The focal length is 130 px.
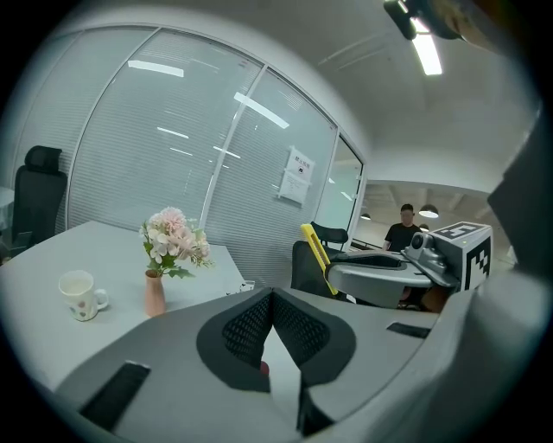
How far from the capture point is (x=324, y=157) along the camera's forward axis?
1.35 m

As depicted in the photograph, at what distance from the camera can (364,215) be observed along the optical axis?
4294 mm

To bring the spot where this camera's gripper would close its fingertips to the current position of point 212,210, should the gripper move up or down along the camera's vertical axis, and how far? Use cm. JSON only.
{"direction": "up", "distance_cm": 12.5}

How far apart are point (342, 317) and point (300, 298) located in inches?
1.48

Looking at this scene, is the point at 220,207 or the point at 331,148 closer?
the point at 220,207

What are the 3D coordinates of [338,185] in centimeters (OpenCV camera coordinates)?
(82.7, -47.6, 164.2)

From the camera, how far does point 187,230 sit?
0.24 metres

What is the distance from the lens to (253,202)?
1032 mm

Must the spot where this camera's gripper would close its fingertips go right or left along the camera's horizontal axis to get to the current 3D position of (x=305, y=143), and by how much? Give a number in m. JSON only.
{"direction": "right", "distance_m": 0.275}

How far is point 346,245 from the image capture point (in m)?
1.96

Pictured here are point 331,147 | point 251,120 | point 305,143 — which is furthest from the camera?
point 331,147

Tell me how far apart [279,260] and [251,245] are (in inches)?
14.56

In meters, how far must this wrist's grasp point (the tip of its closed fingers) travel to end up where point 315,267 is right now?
0.89

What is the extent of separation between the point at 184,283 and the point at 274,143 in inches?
44.75

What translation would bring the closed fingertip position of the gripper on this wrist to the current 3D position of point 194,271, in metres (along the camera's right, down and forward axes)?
(-0.384, 0.178, 0.408)

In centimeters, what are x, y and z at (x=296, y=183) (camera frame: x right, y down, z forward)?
(18.7, -35.1, 120.7)

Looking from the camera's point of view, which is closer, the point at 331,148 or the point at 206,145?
the point at 206,145

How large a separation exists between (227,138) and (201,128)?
7.73 inches

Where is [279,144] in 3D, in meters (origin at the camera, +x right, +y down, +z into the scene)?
(0.020, -0.661, 1.045)

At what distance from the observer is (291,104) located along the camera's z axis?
1017 mm

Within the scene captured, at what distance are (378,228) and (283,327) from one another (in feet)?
17.13

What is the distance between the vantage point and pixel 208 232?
88.6 centimetres

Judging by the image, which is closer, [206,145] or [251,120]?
[206,145]

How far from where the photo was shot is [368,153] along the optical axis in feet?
6.31

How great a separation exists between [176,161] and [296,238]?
1234 mm

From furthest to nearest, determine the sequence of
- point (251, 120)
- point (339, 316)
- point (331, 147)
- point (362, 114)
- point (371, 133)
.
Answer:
point (371, 133), point (362, 114), point (331, 147), point (251, 120), point (339, 316)

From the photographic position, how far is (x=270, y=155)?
3.353 feet
